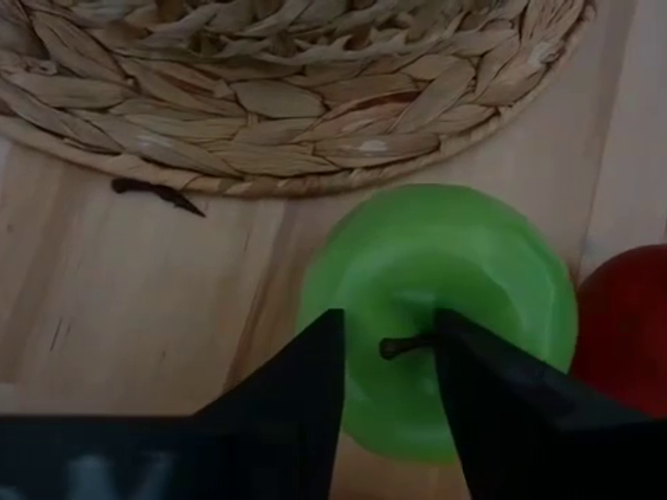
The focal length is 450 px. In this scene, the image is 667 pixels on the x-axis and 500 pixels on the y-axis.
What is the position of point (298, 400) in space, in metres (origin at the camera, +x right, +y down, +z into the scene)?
(-0.005, 0.021, 0.063)

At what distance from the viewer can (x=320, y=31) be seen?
132 mm

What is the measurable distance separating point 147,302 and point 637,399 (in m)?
0.17

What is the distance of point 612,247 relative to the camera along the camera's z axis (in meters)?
0.21

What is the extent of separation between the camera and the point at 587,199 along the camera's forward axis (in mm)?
212

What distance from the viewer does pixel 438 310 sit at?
0.343 feet

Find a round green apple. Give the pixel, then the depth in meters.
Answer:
[434, 313], 0.103 meters

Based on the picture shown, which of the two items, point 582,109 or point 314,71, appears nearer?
point 314,71

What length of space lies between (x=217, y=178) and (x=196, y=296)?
0.143ft

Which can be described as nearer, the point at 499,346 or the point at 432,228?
the point at 499,346

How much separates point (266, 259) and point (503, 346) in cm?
10.9

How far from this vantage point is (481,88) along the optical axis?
0.19 metres

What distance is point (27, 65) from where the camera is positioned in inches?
5.96

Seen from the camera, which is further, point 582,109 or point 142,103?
point 582,109

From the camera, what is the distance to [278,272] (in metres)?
0.17

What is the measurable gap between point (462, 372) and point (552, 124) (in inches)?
6.75

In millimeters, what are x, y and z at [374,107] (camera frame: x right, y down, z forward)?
(16, -56, 178)

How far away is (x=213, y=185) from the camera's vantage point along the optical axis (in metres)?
0.17
